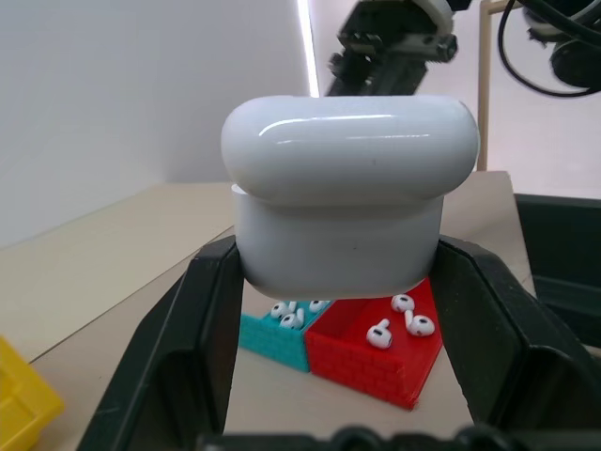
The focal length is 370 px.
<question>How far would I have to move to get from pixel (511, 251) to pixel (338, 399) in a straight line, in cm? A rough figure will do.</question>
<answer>approx. 25 cm</answer>
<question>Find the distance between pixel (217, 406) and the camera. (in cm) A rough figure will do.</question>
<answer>approx. 7 cm</answer>
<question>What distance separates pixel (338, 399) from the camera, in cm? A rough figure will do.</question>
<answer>approx. 23 cm</answer>
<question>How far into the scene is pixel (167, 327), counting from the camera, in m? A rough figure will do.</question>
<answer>approx. 0.06 m</answer>
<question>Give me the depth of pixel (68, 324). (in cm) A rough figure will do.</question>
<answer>approx. 36 cm</answer>
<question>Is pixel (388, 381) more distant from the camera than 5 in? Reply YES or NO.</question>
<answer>YES</answer>
